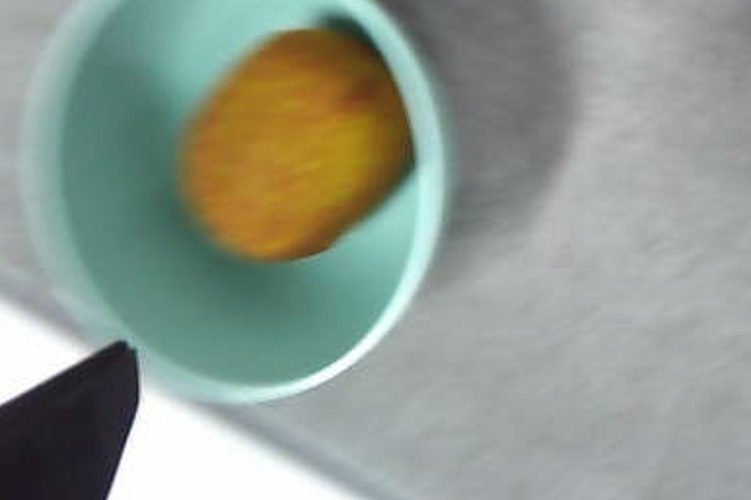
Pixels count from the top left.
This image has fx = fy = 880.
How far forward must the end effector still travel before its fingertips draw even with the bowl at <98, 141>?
6 inches
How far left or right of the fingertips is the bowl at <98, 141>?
4 inches left
